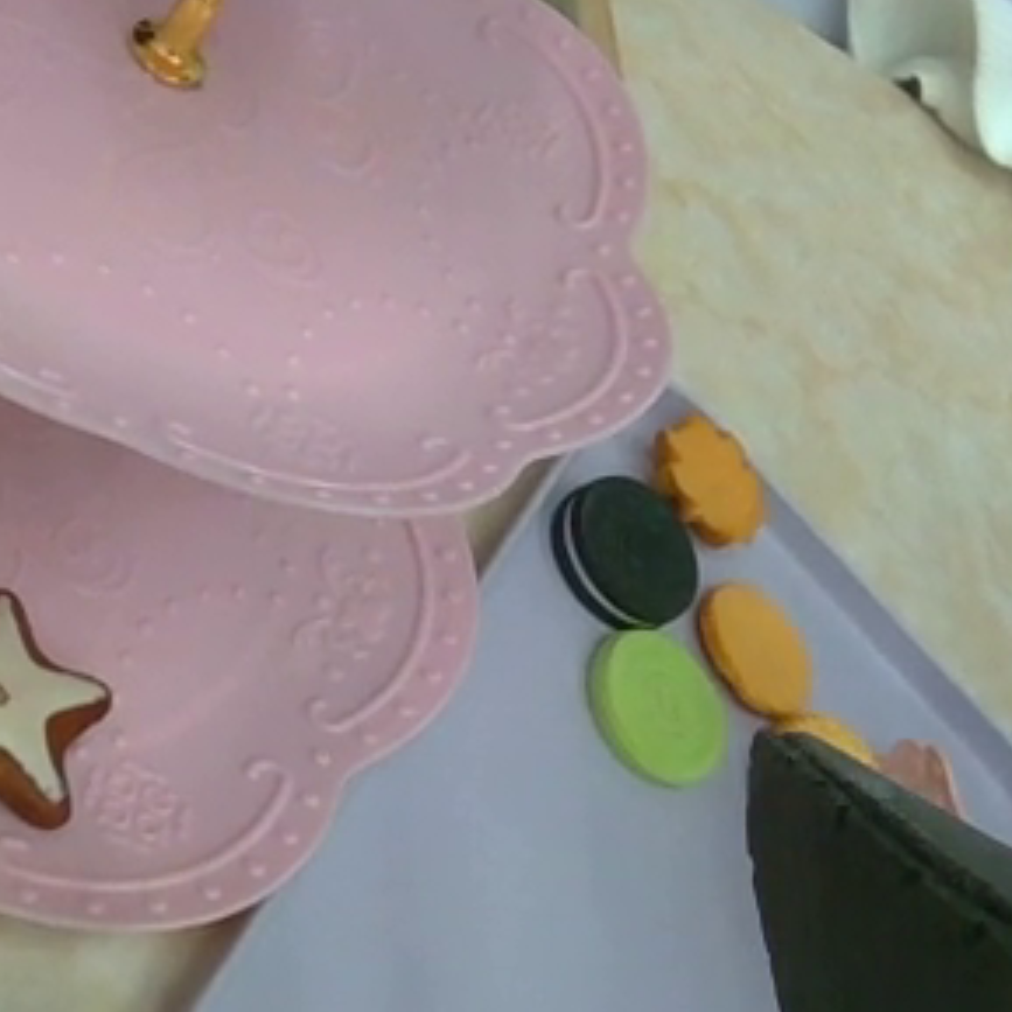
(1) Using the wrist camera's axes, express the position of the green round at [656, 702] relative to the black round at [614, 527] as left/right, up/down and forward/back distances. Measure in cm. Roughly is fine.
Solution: 1 cm right, then 5 cm down, then 2 cm back
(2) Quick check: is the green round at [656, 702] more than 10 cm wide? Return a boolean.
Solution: False
